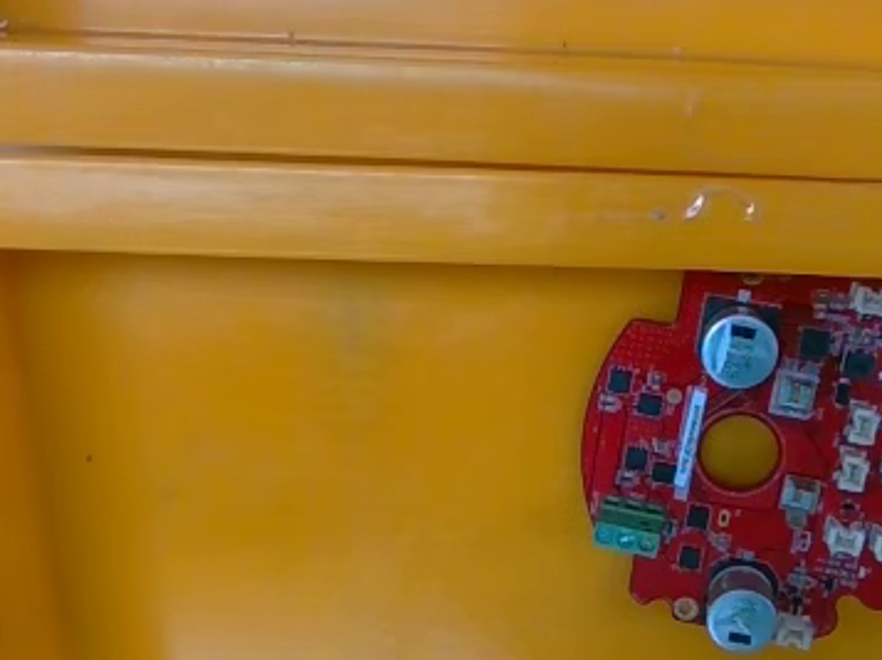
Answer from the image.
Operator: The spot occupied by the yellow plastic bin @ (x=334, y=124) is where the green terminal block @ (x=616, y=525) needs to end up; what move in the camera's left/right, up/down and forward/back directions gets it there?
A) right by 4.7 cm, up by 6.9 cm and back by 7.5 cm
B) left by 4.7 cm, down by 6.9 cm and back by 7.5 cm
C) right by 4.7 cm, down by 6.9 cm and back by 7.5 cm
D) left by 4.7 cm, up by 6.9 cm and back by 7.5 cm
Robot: D)
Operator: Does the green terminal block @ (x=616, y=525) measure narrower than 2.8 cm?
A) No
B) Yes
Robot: B)
